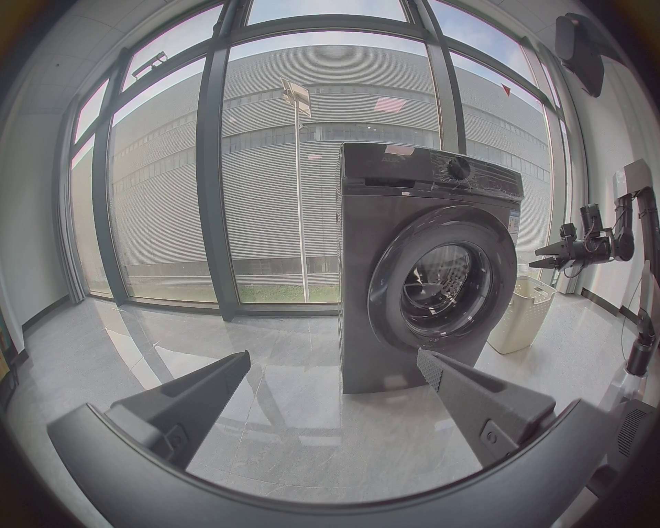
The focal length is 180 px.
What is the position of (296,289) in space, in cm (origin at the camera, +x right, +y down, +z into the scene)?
(-22.2, 17.7, 117.6)

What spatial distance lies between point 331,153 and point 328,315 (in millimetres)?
997

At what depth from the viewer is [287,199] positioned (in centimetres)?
100.4

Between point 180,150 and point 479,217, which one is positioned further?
point 180,150

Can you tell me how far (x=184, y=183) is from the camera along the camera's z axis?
0.929 meters

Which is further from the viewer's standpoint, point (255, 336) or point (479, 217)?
point (255, 336)

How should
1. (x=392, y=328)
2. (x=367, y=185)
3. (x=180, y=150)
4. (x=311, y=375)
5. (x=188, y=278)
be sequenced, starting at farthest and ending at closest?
(x=188, y=278)
(x=180, y=150)
(x=311, y=375)
(x=392, y=328)
(x=367, y=185)

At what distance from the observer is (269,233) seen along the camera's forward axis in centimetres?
106.8

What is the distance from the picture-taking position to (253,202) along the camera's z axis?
3.315 ft

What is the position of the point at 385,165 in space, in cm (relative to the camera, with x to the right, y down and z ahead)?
(12.3, -21.6, 35.5)

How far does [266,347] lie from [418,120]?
5.235 feet

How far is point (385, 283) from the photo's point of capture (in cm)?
43.7

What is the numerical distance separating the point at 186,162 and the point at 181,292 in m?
0.985

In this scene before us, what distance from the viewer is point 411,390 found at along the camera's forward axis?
1.942ft

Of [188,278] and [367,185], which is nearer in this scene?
[367,185]

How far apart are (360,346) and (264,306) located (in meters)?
0.870

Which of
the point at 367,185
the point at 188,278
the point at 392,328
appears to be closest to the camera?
the point at 367,185

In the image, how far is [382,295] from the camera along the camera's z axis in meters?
0.439

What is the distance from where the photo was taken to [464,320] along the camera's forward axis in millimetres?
497

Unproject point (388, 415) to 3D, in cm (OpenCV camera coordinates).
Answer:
(21.2, 55.2, 50.7)

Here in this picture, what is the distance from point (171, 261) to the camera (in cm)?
110.0

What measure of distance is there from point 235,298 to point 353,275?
105.3cm

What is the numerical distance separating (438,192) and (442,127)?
93.4 centimetres
